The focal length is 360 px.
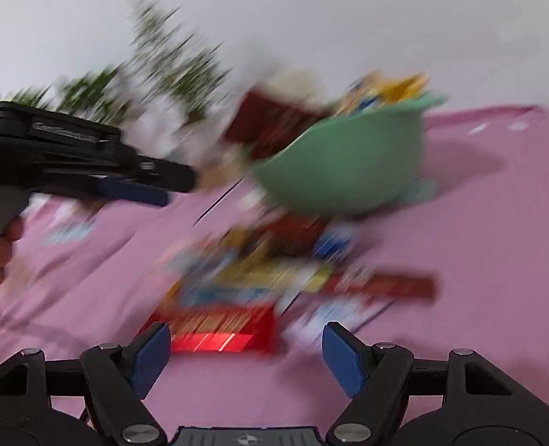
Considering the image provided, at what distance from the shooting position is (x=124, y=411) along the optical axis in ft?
0.194

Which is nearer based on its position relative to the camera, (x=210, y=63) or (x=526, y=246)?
(x=526, y=246)

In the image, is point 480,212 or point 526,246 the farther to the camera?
point 480,212

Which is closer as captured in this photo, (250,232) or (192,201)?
(250,232)

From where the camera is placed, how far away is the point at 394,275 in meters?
0.222

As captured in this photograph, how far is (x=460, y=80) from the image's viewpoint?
508 millimetres

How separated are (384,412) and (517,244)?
0.724 feet

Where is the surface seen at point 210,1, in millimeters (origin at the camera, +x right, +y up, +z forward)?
(-111, 419, 574)

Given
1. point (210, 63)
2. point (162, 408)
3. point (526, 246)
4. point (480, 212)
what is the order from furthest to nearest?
point (210, 63)
point (480, 212)
point (526, 246)
point (162, 408)

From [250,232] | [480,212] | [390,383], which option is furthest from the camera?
[250,232]

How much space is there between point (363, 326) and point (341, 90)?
0.492m

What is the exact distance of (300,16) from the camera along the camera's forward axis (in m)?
0.547

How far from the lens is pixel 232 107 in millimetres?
669

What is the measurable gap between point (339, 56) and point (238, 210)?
334 millimetres

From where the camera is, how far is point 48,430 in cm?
4.7

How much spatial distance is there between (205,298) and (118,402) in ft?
0.663

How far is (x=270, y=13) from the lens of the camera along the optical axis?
559 millimetres

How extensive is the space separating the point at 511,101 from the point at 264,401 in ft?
1.962

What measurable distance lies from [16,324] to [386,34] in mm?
678

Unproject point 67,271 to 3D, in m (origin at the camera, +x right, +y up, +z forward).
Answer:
(-0.279, -0.063, 0.425)

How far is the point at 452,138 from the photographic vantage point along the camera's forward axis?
460 mm

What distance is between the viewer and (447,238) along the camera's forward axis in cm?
25.6

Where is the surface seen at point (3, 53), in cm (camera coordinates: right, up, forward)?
(-81.5, 54.4, 77.5)
